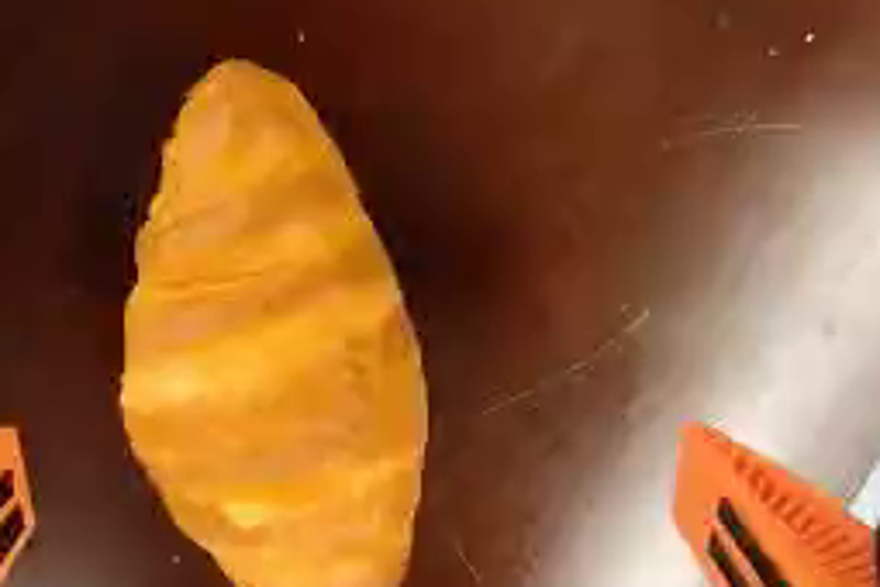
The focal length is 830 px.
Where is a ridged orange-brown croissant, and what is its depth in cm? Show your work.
Location: (274, 371)
Edge pixels: (127, 345), (420, 360)
Apparent span = sqrt((420 - 127)**2 + (360 - 345)**2) = 293 px
Real span ~ 6.3 cm
Depth = focal length * real span / apparent span = 830 * 6.3 / 293 = 17.8 cm
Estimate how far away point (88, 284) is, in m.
0.201
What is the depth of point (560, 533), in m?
0.223
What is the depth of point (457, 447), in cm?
21.5
